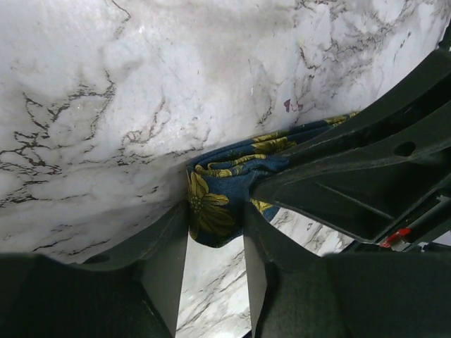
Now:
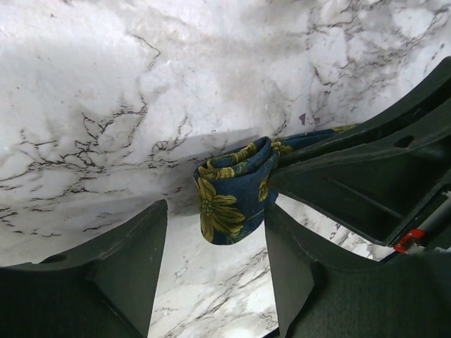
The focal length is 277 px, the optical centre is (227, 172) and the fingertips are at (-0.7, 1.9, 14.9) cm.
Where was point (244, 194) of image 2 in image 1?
[236, 195]
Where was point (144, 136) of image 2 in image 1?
[111, 125]
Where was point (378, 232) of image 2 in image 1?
[366, 232]
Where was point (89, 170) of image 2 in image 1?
[37, 172]
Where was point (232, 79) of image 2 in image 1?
[216, 56]
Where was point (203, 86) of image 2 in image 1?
[183, 64]
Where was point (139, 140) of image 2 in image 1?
[104, 130]
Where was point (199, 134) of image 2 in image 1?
[179, 122]
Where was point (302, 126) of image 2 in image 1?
[287, 113]
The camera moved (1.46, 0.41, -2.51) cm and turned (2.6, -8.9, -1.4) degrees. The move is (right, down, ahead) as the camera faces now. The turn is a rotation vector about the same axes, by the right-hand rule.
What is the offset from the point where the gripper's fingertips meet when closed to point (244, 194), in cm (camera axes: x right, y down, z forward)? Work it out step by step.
Same point in image 1: (236, 195)
Lens distortion: small
With the camera's turn undone = (236, 195) rotated by (-2.6, 8.9, 1.4) degrees = (279, 209)
Shift in x = 279 - 244 = 35 px
Pixels from centre = 279 - 227 = 52 px
Depth = (focal length × move right - pixels from centre × move ahead) / shift = (277 × 1.46 - 52 × (-2.51)) / 35 = (404.42 - (-130.52)) / 35 = 534.94 / 35 = 15.3 cm
Right of the camera = (x - centre x) × depth / focal length = (244 - 227) × 15.3 / 277 = 0.9 cm
Down from the camera = (y - centre y) × depth / focal length = (194 - 172) × 15.3 / 277 = 1.2 cm
Offset = (right, down, depth) - fingertips = (0.9, 1.2, 15.3) - (-0.7, 1.9, 14.9) = (1.6, -0.7, 0.4) cm
Would the fingertips close on that exact spot? maybe
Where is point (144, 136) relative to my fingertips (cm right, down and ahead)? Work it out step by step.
Same point in image 1: (111, 125)
Lens distortion: small
With the camera's turn undone = (111, 125) rotated by (-2.6, 8.9, 1.4) degrees = (160, 138)
Shift in x = 160 - 144 = 16 px
Pixels from centre = 160 - 227 = -67 px
Depth = (focal length × move right - pixels from centre × move ahead) / shift = (277 × 1.46 - (-67) × (-2.51)) / 16 = (404.42 - 168.17) / 16 = 236.25 / 16 = 14.8 cm
Right of the camera = (x - centre x) × depth / focal length = (144 - 227) × 14.8 / 277 = -4.4 cm
Down from the camera = (y - centre y) × depth / focal length = (136 - 172) × 14.8 / 277 = -1.9 cm
Offset = (right, down, depth) - fingertips = (-4.4, -1.9, 14.8) - (-0.7, 1.9, 14.9) = (-3.7, -3.8, -0.1) cm
Would the fingertips close on that exact spot? no
